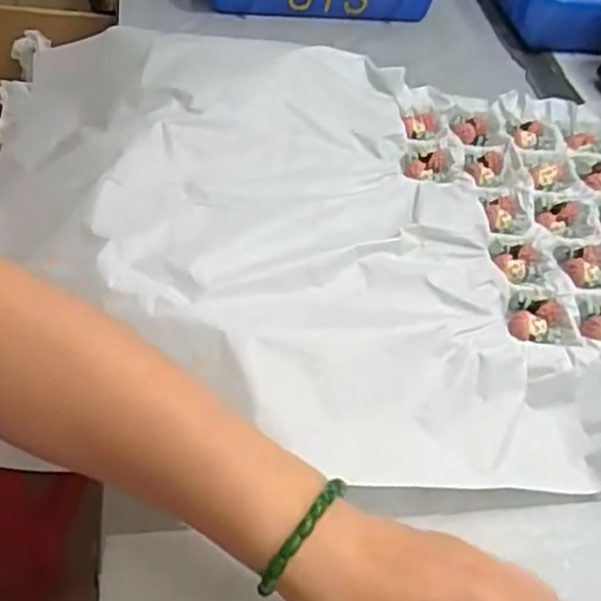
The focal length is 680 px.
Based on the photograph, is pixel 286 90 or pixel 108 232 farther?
pixel 286 90

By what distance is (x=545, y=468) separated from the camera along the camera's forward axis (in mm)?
400

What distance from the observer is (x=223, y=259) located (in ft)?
1.368

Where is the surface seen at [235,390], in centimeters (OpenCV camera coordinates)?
(-3.5, 4.7, 36.4)

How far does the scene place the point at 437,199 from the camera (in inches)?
19.82

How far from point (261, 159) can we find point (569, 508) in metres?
0.284

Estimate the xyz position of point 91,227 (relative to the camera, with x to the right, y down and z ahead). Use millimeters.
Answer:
(-129, -45, 407)

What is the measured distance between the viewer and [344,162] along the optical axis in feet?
1.665

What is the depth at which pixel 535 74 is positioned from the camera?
69.4cm

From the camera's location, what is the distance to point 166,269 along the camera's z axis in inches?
15.90

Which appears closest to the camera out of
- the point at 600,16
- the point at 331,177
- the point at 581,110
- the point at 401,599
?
the point at 401,599

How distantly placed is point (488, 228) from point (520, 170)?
80 millimetres

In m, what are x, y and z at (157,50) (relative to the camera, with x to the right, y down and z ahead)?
(-0.119, -0.209, 0.546)

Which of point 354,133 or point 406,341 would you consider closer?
point 406,341

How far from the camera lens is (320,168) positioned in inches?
19.56

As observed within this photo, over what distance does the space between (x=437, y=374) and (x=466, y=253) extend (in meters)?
0.101

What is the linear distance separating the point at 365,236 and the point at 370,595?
246 mm

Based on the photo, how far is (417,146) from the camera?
21.36 inches

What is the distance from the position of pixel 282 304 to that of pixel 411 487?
0.123m

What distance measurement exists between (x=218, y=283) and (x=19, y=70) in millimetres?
482

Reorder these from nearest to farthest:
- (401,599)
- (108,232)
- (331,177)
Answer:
(401,599)
(108,232)
(331,177)

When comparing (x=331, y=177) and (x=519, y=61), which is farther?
(x=519, y=61)

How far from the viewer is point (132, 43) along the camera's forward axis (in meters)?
0.577
